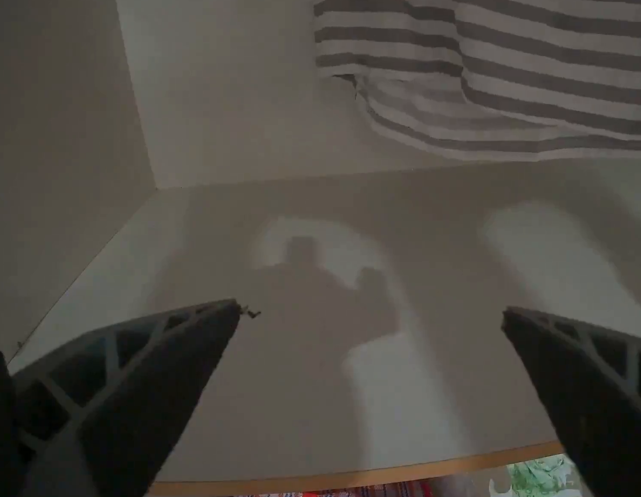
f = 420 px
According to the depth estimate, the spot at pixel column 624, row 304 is 34.9 cm from the camera.
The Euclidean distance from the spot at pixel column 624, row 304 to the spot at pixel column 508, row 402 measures 17.1 cm.
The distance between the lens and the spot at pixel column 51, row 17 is 42.0 cm.
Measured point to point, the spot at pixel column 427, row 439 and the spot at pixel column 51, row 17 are 55.1 cm apart.
